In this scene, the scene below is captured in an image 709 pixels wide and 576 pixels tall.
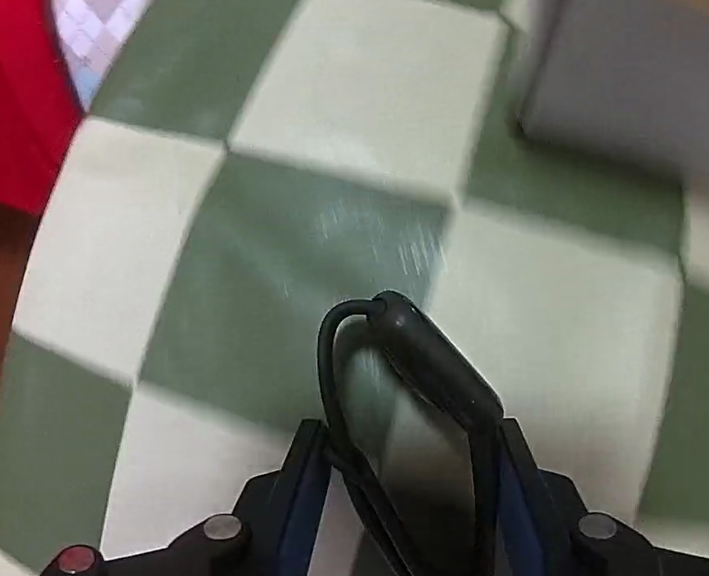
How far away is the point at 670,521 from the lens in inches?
4.83

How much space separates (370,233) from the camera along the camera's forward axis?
0.15 m

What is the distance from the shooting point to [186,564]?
6.6 centimetres

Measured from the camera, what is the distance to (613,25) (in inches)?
3.81

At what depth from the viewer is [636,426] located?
0.432 ft

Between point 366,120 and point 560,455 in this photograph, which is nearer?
point 560,455

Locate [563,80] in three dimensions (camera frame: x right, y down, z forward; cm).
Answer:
(5.7, -5.9, 12.3)

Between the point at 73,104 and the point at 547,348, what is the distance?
30.3 centimetres

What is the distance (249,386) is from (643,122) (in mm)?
143

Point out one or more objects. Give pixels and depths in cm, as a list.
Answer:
- white box [690,90]: 10.6 cm

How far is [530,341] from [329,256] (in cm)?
6.6

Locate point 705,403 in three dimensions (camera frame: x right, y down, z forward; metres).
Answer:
(0.113, 0.037, 0.130)

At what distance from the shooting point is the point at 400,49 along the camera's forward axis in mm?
170

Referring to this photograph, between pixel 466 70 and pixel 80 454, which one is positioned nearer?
pixel 80 454

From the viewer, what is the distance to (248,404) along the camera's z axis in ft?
0.47

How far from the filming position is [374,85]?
0.547 ft

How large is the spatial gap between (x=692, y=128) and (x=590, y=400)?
0.09 metres

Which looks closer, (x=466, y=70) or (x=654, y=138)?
(x=654, y=138)
